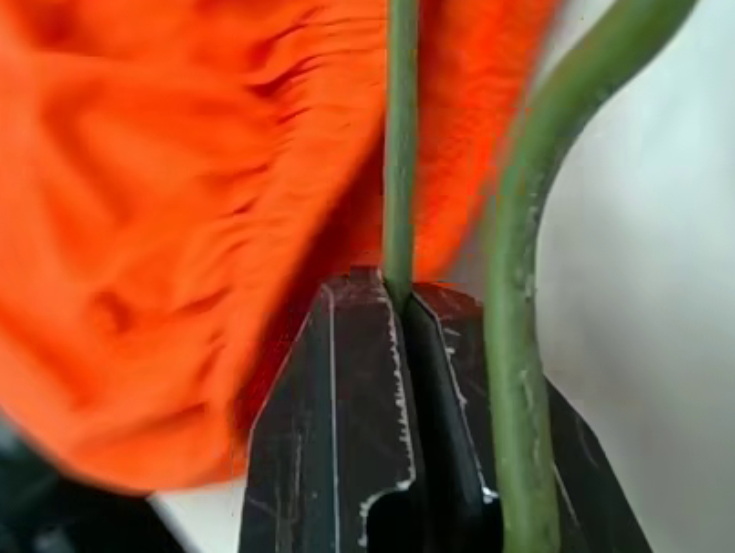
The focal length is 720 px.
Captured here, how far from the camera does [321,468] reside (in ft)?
0.198

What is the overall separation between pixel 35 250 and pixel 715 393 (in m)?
0.140

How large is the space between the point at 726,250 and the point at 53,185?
0.437 ft

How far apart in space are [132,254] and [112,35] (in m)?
0.049

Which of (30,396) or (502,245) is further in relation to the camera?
(30,396)

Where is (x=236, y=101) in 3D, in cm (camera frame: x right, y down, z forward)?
(-2.7, -3.6, 14.5)

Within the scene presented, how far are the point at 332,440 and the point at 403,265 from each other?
1.24 inches

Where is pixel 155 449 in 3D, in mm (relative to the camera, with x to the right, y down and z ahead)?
(-42, 34, 142)

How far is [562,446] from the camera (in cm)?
6.4

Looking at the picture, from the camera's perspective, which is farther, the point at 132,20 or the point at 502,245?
the point at 132,20

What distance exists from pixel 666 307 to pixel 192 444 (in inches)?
3.51

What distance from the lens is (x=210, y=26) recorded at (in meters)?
0.147

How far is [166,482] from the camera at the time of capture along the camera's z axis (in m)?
0.142

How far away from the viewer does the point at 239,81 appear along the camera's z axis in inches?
5.65

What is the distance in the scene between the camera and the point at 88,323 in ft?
0.504

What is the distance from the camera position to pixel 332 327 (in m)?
0.074

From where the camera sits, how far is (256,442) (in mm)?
70

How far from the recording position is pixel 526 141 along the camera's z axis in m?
0.057

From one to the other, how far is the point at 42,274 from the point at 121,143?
0.114ft

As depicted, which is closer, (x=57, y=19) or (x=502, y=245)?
(x=502, y=245)

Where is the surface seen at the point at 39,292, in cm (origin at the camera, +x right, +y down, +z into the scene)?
(-7.5, 0.4, 16.0)
